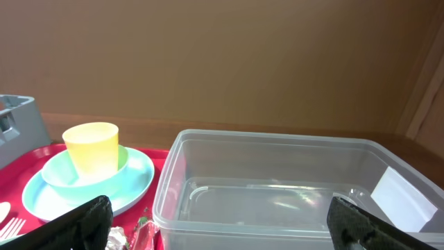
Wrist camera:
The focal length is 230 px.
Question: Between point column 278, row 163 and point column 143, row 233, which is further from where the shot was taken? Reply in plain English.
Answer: Point column 278, row 163 is deeper.

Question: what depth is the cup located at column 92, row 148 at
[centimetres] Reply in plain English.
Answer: It's 31.8cm away.

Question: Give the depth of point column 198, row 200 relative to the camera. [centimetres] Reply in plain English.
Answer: Close to 34.6cm.

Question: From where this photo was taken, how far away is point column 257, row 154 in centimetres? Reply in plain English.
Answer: The depth is 35.5cm.

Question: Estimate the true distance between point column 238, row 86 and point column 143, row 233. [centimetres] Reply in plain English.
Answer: Around 41.4cm, point to point.

